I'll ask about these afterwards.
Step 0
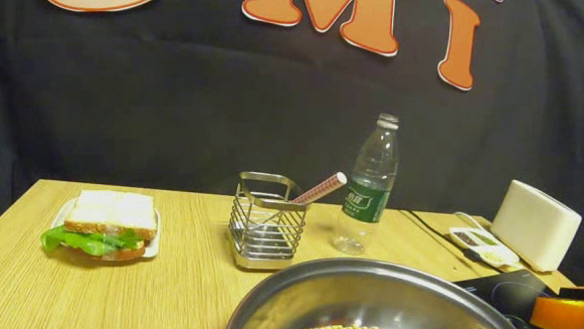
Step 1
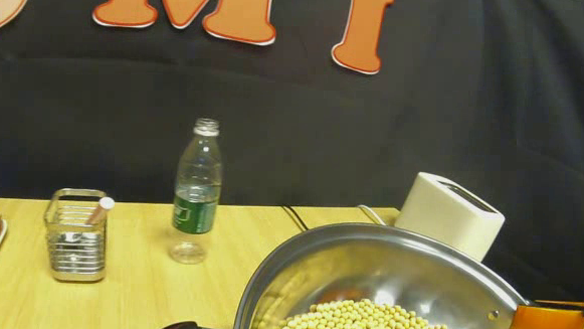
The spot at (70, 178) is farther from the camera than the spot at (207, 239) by 12.2 centimetres.
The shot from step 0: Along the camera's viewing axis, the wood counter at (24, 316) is 16.9 centimetres out.
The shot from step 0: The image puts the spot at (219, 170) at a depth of 66.9 centimetres.
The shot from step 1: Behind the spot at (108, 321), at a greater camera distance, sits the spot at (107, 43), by 23.4 centimetres.
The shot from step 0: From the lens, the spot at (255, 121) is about 66.1 centimetres away.
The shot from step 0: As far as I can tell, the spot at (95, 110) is 54.5 centimetres from the camera.
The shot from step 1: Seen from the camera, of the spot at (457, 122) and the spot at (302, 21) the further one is the spot at (457, 122).
